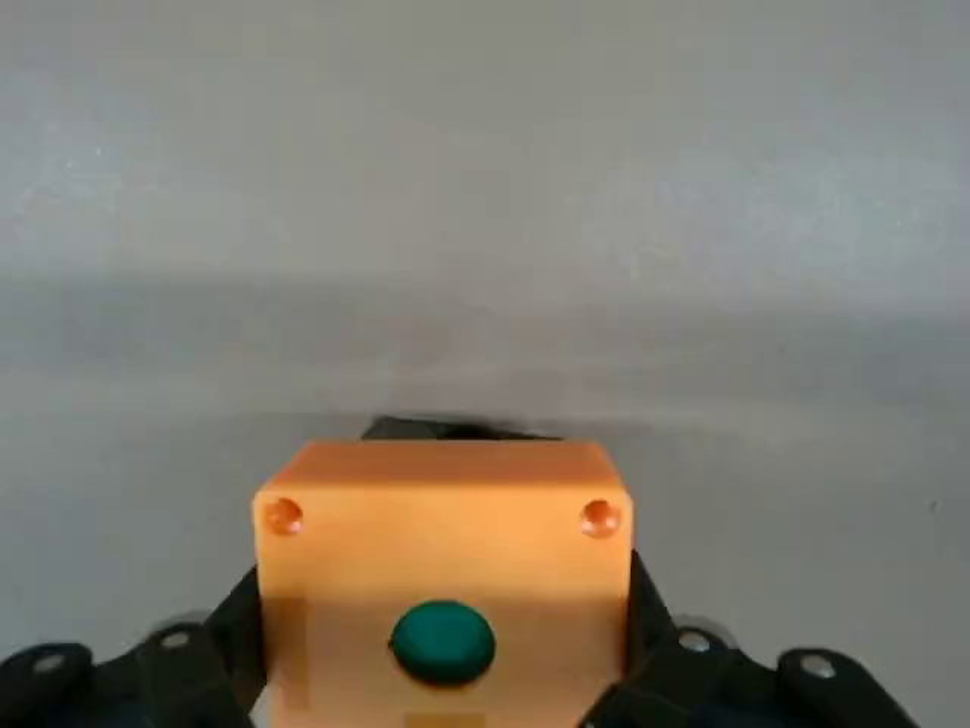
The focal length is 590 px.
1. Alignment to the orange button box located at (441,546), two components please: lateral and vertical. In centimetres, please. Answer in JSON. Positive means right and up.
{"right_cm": 0.0, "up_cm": 2.1}
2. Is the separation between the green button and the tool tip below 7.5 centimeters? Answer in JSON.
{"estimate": true}
